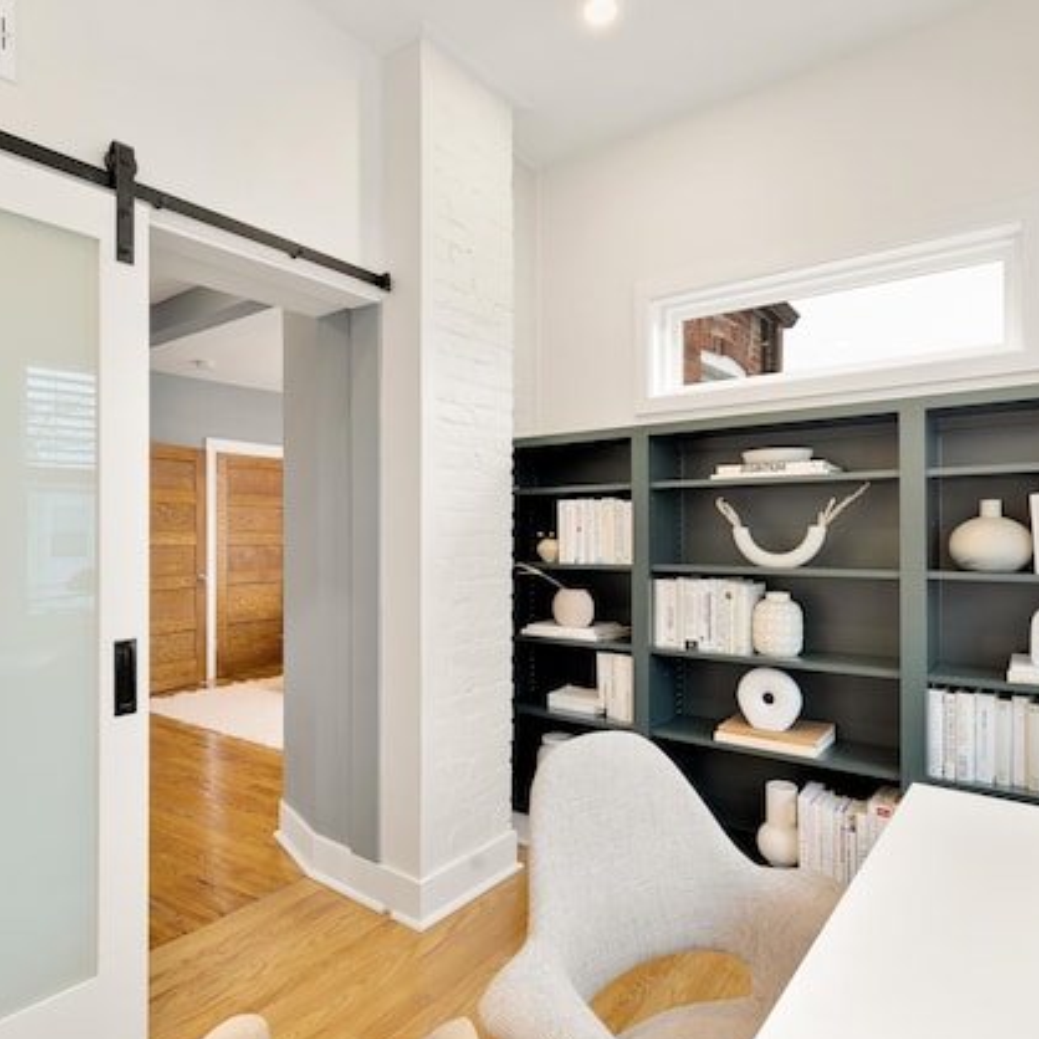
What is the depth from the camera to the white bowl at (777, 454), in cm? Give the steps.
Edge pixels: (740, 457), (813, 452)
Real span across the view ≈ 25.3 cm
Span in the image = sqrt((813 - 740)^2 + (457 - 452)^2) = 73 px
Focal length ≈ 720 px
Distance from the camera = focal length * real span / span in the image = 720 * 25.3 / 73 = 249.5 cm
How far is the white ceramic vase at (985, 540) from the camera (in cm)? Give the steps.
Edge pixels: (947, 540), (1032, 540)
Real span across the view ≈ 24.8 cm
Span in the image = 1032 - 947 = 85 px
Distance from the camera = focal length * real span / span in the image = 720 * 24.8 / 85 = 210.1 cm
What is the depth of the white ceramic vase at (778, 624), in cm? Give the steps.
Edge pixels: (778, 590), (778, 658)
Real span across the view ≈ 23.2 cm
Span in the image = 658 - 590 = 68 px
Distance from the camera = focal length * real span / span in the image = 720 * 23.2 / 68 = 245.6 cm
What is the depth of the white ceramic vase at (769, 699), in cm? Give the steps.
Edge pixels: (735, 699), (804, 699)
Real span across the view ≈ 23.4 cm
Span in the image = 804 - 735 = 69 px
Distance from the camera = focal length * real span / span in the image = 720 * 23.4 / 69 = 244.2 cm
